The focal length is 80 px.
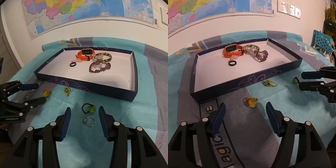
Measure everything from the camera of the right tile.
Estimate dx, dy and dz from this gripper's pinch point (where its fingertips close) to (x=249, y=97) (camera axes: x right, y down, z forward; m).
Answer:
(0.008, -0.009, 0.014)

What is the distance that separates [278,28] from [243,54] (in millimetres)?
367

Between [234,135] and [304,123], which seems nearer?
[304,123]

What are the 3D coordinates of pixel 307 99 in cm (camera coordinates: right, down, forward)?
(12.7, 3.4, 14.5)

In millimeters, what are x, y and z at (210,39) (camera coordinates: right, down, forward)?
(-189, -209, 285)

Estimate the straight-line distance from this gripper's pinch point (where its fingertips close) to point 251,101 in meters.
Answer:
0.012

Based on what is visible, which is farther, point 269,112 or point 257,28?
point 257,28

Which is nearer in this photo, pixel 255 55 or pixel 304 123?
pixel 304 123

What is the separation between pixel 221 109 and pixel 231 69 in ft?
0.409

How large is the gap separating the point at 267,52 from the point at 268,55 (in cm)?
1.1

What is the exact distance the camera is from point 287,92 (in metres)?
0.157

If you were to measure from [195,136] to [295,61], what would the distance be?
278 mm

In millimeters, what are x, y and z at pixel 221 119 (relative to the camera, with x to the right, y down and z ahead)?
(-38, 46, 90)

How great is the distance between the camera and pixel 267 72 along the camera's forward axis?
161 millimetres

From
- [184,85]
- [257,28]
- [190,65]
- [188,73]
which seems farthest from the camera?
[257,28]

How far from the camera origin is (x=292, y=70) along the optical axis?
0.208 meters

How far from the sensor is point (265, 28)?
1.216 feet

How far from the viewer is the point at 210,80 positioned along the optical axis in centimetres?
16.7

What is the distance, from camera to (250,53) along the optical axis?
0.242m

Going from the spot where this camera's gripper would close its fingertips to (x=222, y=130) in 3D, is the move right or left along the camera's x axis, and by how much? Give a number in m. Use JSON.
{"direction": "left", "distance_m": 0.034}

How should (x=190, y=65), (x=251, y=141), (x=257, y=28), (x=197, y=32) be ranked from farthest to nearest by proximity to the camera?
1. (x=257, y=28)
2. (x=197, y=32)
3. (x=190, y=65)
4. (x=251, y=141)

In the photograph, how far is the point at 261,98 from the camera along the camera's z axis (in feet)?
0.481

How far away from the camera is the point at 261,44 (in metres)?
0.311

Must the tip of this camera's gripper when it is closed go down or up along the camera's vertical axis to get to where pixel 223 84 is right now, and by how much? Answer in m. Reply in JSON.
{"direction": "up", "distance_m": 0.033}

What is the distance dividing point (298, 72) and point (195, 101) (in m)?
0.272

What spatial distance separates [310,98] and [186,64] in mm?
407

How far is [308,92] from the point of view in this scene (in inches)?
6.21
